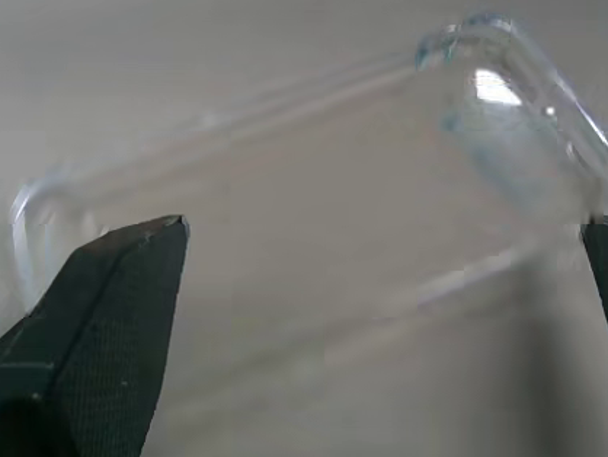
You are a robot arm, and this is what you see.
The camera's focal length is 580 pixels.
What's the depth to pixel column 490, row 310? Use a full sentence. Looking through the camera, pixel column 490, row 310 is about 0.107 m away.
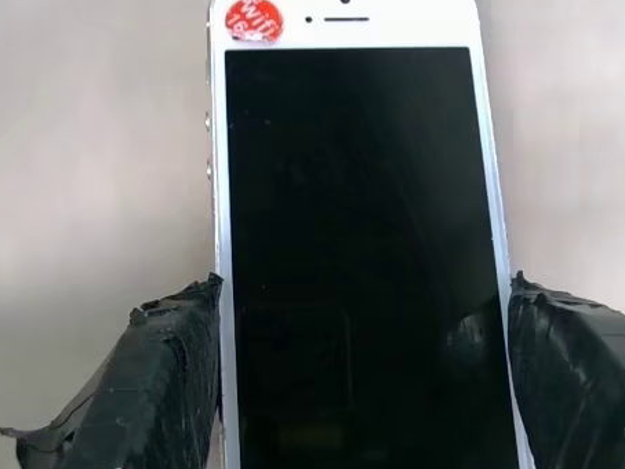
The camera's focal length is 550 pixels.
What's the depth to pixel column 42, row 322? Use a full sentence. Looking through the camera, pixel column 42, row 322 is about 0.105 m away.
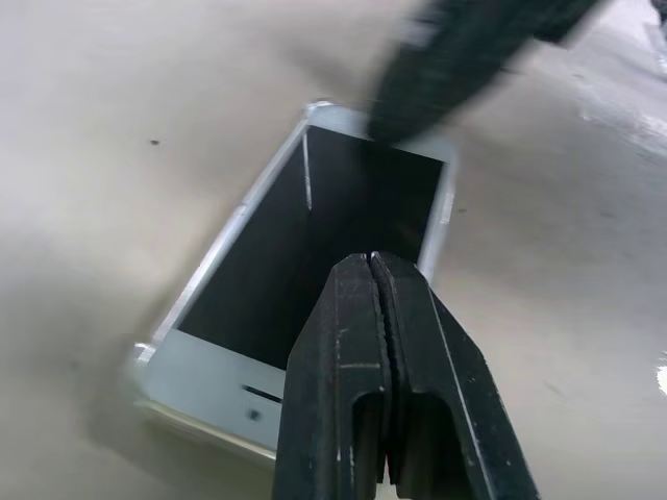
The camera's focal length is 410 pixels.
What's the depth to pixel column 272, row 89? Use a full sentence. Looking through the camera, pixel column 272, row 89 is about 0.158 m away.
